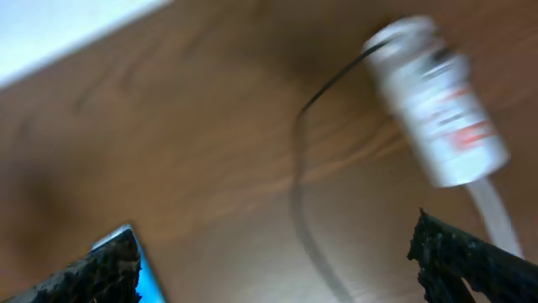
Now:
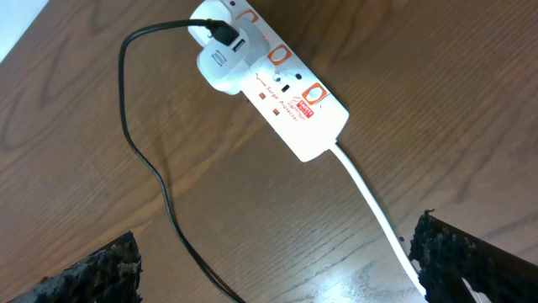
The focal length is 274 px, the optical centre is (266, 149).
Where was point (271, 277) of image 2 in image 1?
[381, 279]
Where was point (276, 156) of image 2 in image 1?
[414, 173]
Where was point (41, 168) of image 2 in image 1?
[161, 118]
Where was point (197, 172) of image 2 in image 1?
[333, 166]
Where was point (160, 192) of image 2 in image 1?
[288, 174]
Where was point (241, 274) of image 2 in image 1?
[352, 270]
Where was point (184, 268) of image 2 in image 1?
[293, 251]
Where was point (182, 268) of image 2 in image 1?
[292, 250]
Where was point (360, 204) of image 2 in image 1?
[482, 234]
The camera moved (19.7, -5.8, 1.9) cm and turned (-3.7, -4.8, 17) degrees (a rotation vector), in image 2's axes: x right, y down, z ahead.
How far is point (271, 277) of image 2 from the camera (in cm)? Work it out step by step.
Match in image 1: (381, 279)
Lens distortion: small
With the camera's turn undone = (381, 279) rotated by (3.7, 4.8, -17) degrees = (437, 220)
Shift in x = 437 − 271 = 166 px
Pixels from centre = 437 − 266 = 171 px
Depth = (focal length × move right − pixels from centre × move ahead) ÷ shift = (274 × 19.7 − 171 × 1.9) ÷ 166 = (5397.8 − 324.9) ÷ 166 = 5072.9 ÷ 166 = 30.6 cm
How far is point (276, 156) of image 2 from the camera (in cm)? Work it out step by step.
Match in image 1: (414, 173)
Lens distortion: small
With the camera's turn undone = (414, 173) rotated by (3.7, 4.8, -17) degrees = (443, 106)
Shift in x = 443 − 276 = 167 px
Pixels from centre = 443 − 266 = 177 px
Depth = (focal length × move right − pixels from centre × move ahead) ÷ shift = (274 × 19.7 − 177 × 1.9) ÷ 167 = (5397.8 − 336.3) ÷ 167 = 5061.5 ÷ 167 = 30.3 cm
